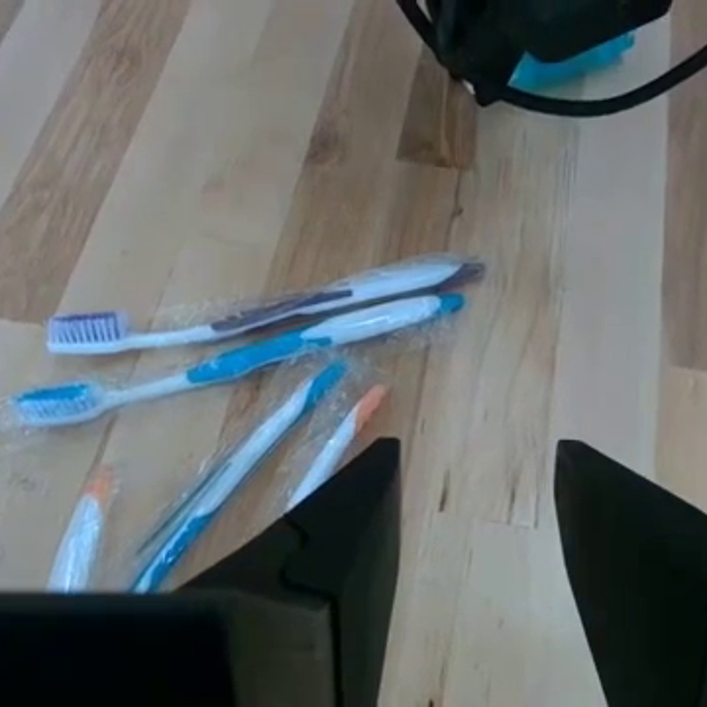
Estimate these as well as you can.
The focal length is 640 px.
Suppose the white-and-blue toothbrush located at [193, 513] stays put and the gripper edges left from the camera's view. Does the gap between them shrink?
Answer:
Yes.
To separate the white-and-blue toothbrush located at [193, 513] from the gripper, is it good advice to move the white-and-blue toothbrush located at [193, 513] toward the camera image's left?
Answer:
Yes.
